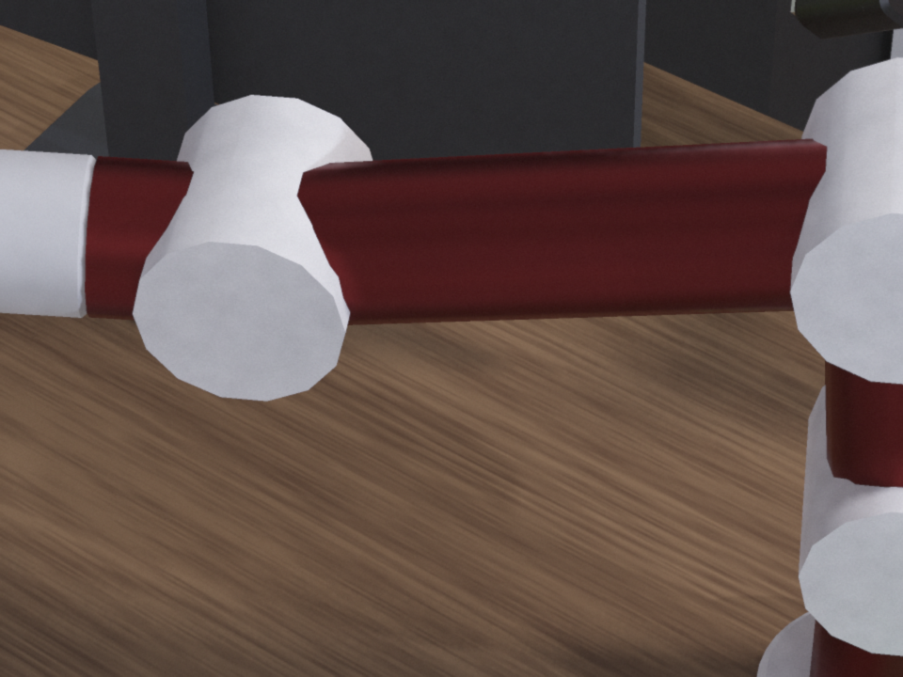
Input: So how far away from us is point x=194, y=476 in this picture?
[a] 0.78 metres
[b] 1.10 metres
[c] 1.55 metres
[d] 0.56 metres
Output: c
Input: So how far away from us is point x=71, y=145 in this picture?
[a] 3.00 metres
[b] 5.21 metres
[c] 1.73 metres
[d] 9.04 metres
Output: c
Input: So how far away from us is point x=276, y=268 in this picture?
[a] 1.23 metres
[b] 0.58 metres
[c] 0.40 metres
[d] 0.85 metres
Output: a
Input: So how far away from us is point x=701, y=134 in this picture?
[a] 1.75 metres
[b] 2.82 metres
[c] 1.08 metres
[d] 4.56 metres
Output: a
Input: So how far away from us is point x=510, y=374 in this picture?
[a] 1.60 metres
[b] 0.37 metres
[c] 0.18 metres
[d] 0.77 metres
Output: a
